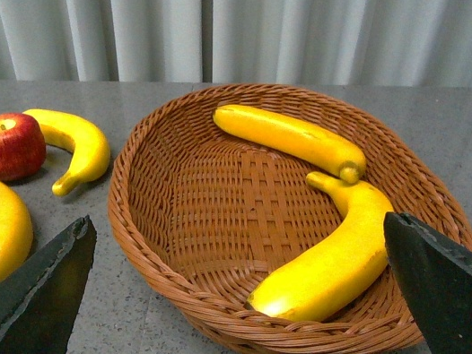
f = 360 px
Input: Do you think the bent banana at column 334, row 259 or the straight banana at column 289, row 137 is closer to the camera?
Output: the bent banana
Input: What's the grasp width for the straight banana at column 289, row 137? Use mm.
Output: approximately 39 mm
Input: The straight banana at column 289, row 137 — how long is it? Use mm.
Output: approximately 175 mm
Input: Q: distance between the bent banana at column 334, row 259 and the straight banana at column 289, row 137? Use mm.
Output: approximately 174 mm
